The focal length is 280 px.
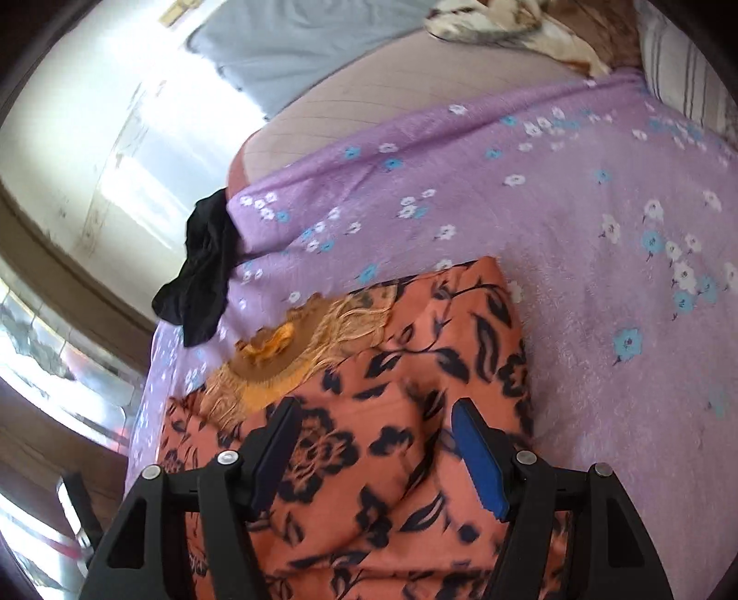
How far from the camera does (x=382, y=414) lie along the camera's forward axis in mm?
169

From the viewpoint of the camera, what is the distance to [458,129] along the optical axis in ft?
1.041

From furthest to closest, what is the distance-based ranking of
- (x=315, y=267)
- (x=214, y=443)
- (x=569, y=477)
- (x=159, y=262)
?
(x=159, y=262)
(x=315, y=267)
(x=214, y=443)
(x=569, y=477)

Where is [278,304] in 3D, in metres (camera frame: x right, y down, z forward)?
(-0.126, -0.027, 0.361)

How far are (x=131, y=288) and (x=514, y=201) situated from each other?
1.403 m

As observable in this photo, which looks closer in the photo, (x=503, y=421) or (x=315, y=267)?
(x=503, y=421)

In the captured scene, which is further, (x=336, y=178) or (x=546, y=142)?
(x=336, y=178)

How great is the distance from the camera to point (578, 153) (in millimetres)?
208

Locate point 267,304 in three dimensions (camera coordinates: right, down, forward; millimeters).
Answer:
(-149, -29, 379)

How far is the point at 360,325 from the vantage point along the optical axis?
24.3 cm

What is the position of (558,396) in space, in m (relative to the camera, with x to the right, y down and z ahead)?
(0.107, 0.041, 0.135)

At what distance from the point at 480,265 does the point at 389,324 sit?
0.085 m

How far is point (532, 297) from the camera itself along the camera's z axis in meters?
0.177

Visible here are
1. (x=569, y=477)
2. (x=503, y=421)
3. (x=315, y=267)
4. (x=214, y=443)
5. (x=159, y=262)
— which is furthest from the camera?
(x=159, y=262)

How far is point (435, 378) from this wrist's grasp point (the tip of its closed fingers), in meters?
0.056

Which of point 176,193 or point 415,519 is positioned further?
point 176,193

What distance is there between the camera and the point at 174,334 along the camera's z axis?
59.0 cm

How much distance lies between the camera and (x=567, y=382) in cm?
13.6

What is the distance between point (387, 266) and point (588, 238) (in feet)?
0.633

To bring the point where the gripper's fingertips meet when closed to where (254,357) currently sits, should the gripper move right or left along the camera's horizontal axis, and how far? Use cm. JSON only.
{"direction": "left", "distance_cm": 13.9}

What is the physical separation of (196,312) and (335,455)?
0.465 meters

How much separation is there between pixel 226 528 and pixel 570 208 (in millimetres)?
291

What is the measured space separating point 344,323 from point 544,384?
0.172 metres

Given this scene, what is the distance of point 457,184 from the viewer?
0.966 feet

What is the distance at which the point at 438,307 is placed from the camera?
0.633 ft

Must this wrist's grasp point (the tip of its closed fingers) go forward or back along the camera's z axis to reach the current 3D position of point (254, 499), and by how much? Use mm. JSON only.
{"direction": "back", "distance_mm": 66}

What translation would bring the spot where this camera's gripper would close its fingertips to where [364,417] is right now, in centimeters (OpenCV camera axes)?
(-0.7, 2.3, 4.6)
